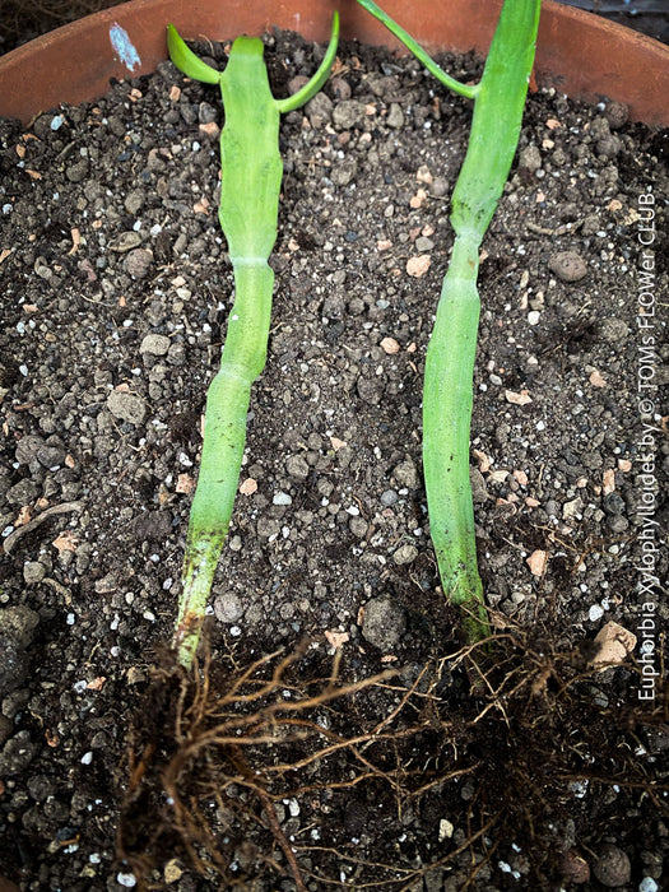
<question>Let me know the length of the pale green stem base at [222, 446].</question>
<answer>About 96mm.</answer>
<question>To pick up the gravel piece at [384, 622], how wide is it across?</question>
<answer>Maybe 13mm.</answer>
<question>how wide the pale green stem base at [222, 446] is?</question>
<answer>Best guess: 9mm.</answer>
<question>Could you tell me how long the green plant cutting at [249, 298] is in the real world?</question>
<answer>close to 160mm</answer>
